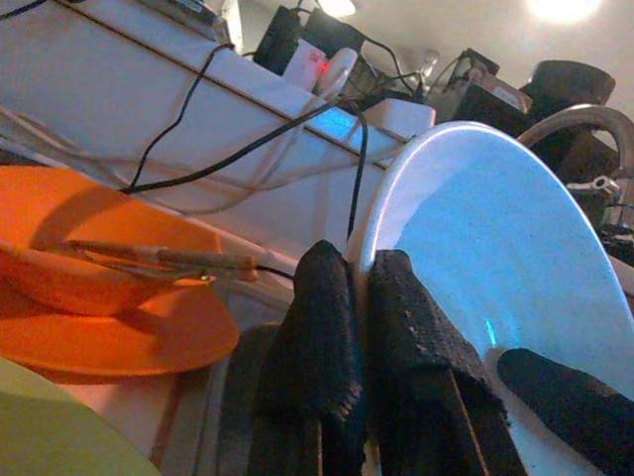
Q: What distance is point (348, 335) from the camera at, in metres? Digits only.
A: 0.063
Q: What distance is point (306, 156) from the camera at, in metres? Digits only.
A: 0.485
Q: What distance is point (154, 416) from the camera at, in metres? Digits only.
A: 0.230
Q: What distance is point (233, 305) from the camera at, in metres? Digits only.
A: 0.413
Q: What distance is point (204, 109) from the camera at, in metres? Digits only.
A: 0.448
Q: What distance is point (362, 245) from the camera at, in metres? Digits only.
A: 0.088
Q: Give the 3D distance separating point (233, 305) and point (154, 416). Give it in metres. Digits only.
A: 0.186
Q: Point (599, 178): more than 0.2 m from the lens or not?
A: Yes
